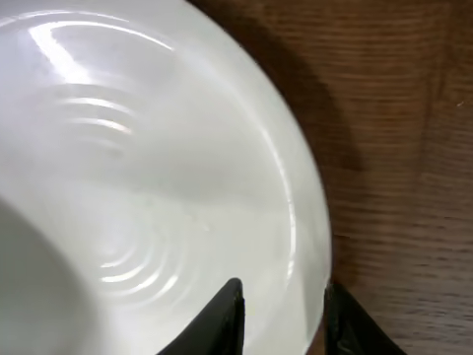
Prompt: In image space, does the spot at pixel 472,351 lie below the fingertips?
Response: yes

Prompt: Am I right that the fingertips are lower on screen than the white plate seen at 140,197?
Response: yes

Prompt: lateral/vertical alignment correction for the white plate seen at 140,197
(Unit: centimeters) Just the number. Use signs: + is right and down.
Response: [-5.5, -1.3]

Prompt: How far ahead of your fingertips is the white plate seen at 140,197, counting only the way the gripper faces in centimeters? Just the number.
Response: 3.5

